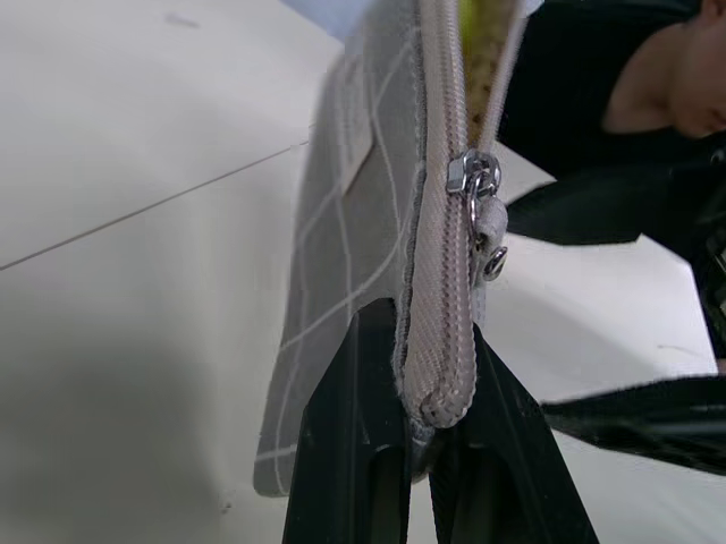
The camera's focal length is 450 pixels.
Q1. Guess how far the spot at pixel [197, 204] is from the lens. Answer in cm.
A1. Approximately 26.5 centimeters

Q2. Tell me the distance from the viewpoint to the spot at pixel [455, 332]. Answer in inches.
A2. Approximately 2.5 inches

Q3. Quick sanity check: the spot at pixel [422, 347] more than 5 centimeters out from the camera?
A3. Yep

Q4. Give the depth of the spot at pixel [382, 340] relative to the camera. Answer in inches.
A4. Approximately 2.8 inches

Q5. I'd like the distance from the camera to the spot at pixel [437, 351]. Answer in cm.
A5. Approximately 6.3 centimeters

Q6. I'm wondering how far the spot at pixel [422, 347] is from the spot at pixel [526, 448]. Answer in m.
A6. Approximately 0.019 meters

